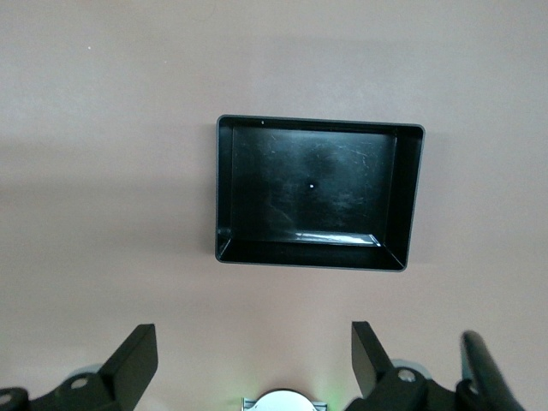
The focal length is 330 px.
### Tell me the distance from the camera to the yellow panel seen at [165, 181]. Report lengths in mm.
no yellow panel in view

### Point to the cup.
no cup in view

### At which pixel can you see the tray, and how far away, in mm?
[312, 193], 627 millimetres

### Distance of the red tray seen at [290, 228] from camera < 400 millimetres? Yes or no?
no red tray visible

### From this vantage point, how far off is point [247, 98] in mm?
598

